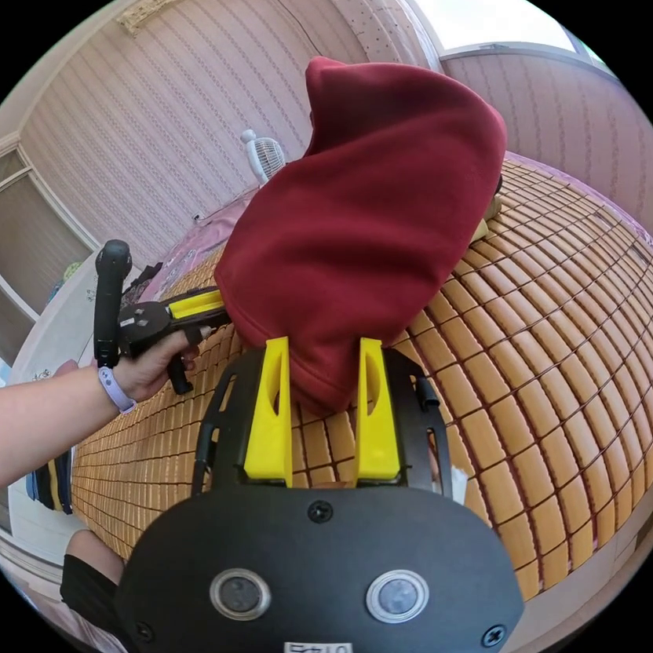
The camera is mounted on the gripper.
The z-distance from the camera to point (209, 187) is 144.3 cm.
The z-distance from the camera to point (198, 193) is 144.9 cm.
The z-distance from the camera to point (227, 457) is 5.9 cm.
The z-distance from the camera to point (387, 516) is 3.9 cm.
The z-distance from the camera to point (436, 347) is 16.9 cm.
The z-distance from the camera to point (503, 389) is 12.4 cm.
